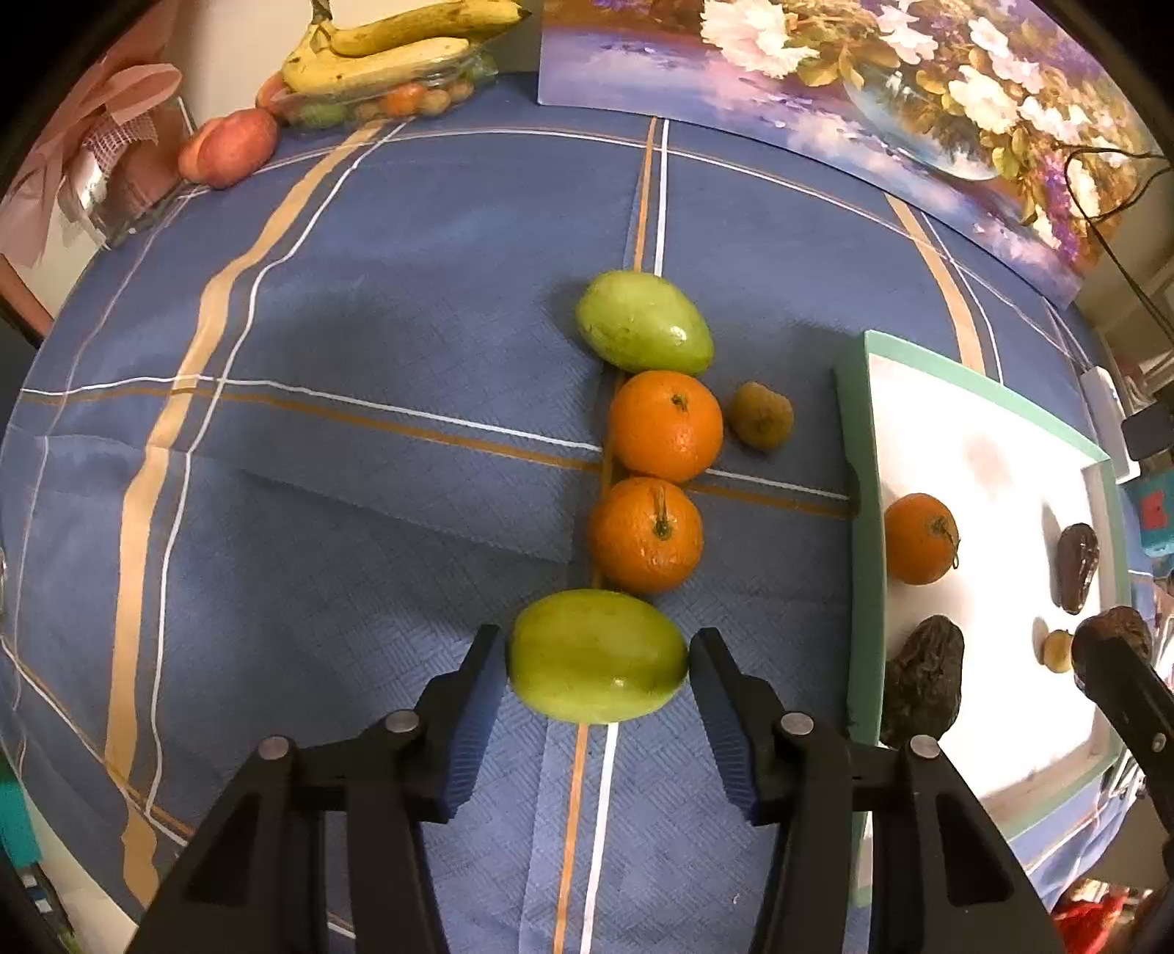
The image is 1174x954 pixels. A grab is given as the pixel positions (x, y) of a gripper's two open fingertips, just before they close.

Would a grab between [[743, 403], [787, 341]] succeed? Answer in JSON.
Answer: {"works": false, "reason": "finger_hits_object"}

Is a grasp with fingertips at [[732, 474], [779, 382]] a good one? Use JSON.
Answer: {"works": true}

